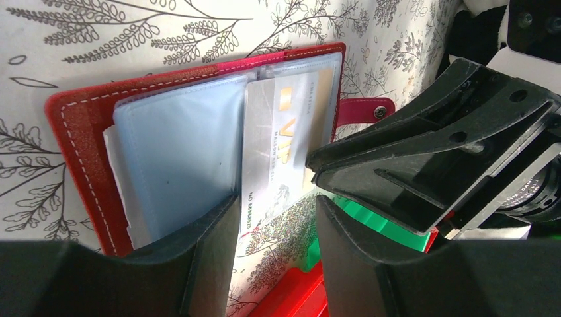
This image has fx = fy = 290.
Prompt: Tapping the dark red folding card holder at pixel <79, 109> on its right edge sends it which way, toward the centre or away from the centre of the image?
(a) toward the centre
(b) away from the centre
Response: b

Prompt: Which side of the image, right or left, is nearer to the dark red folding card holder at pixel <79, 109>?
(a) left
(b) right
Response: a

